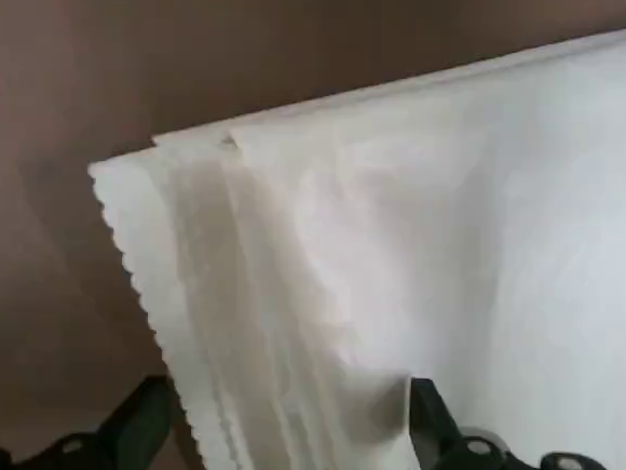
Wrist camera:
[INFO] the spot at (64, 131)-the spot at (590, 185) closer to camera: spot at (64, 131)
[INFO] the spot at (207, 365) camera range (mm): 144
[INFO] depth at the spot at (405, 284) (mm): 151
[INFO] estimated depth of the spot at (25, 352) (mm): 134
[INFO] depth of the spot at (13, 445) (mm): 138
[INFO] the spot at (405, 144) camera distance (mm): 139
